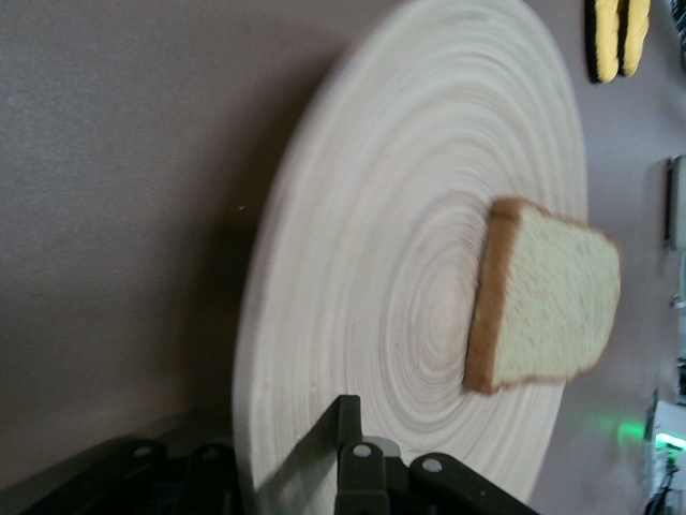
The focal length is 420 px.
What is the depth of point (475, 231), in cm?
22.9
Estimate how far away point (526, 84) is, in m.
0.23
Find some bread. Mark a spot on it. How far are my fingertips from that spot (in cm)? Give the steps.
Where the fingertips would meet: at (320, 419), depth ≈ 16.4 cm
Bread: at (551, 276), depth ≈ 25.5 cm
Forward = object depth - fingertip depth = 25.5 - 16.4 = 9.1 cm
Right of the fingertips ≈ 13.7 cm
Down from the fingertips ≈ -5.4 cm
Total distance = √(forward² + right² + down²) = √(9.1² + 13.7² + (-5.4)²) = 17.3 cm
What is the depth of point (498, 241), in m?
0.23
